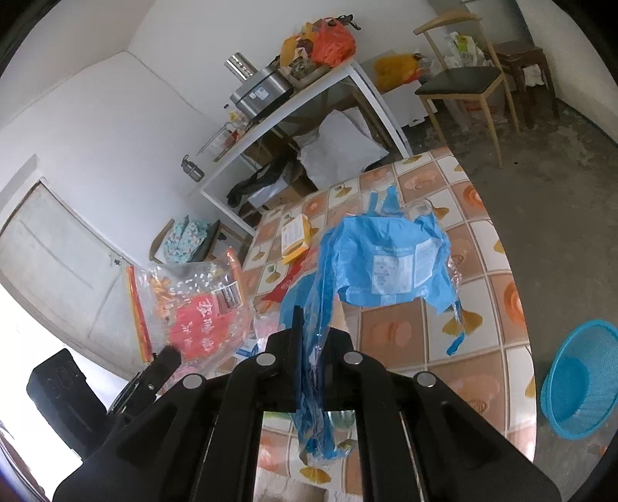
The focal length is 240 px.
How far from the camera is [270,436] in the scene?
11.85 inches

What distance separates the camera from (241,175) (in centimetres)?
222.9

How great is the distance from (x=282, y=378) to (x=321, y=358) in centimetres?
1.8

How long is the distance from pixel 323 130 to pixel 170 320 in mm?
1526

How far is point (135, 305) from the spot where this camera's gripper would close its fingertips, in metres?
0.138

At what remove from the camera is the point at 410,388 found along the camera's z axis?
0.065 meters

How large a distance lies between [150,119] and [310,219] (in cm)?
227.1

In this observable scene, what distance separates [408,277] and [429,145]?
59.47 inches

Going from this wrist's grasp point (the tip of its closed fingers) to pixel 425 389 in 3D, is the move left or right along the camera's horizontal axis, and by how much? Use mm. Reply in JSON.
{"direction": "right", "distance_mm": 37}

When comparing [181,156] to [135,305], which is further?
[181,156]

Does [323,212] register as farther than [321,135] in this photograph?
No

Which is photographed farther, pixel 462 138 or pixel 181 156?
pixel 181 156

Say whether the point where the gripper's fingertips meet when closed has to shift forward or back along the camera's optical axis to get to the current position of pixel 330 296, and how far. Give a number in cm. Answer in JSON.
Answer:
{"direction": "back", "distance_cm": 2.1}

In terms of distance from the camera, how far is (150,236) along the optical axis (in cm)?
159.2

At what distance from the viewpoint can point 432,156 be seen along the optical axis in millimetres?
444

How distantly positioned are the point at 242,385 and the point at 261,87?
1142 millimetres

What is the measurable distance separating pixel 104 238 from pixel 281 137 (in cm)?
183.0

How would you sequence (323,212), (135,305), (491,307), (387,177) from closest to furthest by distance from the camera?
(135,305), (491,307), (387,177), (323,212)

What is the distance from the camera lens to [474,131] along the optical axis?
102.8cm

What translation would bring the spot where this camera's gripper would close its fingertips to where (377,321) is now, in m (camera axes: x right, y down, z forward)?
(0.101, 0.058, 0.195)

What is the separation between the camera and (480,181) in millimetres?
853

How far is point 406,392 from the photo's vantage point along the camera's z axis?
0.066 m

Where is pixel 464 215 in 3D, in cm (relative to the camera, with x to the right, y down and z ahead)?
(25.3, -6.5, 31.9)

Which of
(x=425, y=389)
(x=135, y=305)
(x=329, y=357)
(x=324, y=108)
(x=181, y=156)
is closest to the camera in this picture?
(x=425, y=389)

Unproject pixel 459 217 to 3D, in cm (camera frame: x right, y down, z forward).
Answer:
(24.6, -6.1, 32.2)

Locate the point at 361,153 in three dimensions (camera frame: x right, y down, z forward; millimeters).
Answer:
(368, -684, 1463)

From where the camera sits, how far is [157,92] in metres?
1.754
